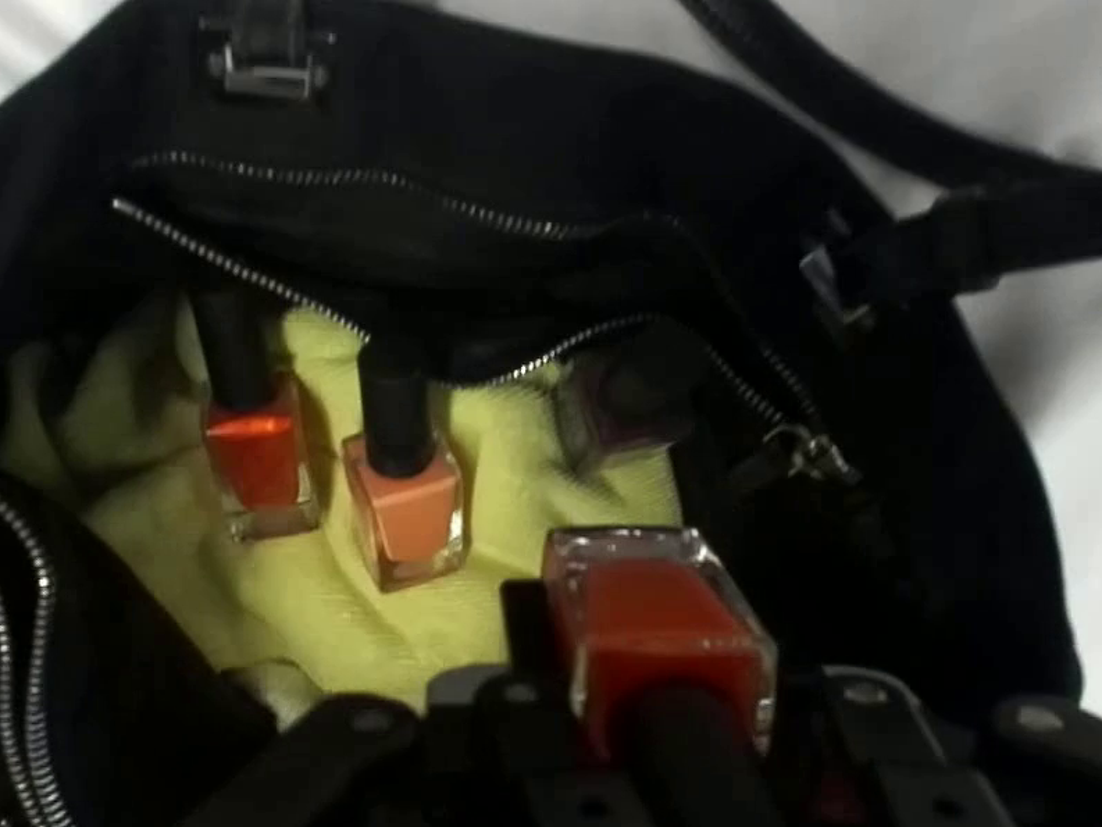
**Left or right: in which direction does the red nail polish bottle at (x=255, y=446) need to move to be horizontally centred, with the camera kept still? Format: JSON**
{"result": "right"}

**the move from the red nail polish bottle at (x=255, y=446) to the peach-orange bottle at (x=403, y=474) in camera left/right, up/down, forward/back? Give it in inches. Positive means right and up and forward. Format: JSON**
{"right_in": 1.6, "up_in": -0.3, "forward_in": -0.4}

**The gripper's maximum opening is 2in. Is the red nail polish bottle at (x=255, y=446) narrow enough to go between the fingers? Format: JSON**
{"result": true}

